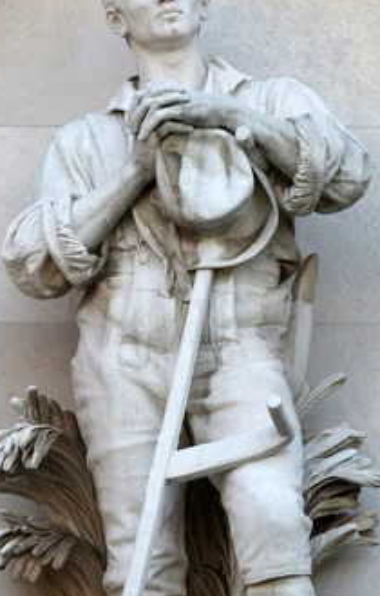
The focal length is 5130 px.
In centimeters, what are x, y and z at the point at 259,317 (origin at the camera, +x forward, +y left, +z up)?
(1150, -16, -4)

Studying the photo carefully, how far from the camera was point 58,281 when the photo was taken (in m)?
11.6

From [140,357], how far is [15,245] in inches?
15.9

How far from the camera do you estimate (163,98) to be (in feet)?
36.9

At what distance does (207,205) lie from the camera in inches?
445

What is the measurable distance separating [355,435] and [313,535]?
0.81ft

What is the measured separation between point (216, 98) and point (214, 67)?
0.50 m

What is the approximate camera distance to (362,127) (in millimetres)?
12448

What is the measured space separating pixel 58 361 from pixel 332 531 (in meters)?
0.88

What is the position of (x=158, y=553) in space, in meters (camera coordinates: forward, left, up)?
(11.32, 0.07, -0.56)

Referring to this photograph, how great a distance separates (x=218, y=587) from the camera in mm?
11676

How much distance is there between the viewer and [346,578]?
39.4 feet

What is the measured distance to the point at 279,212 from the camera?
1159 cm

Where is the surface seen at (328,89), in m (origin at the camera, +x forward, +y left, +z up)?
(12.47, -0.34, 0.51)

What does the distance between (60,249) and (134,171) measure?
24cm

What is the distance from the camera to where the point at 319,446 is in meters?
11.8

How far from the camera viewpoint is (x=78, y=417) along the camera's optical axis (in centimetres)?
1163

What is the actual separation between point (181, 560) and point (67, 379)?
2.91ft
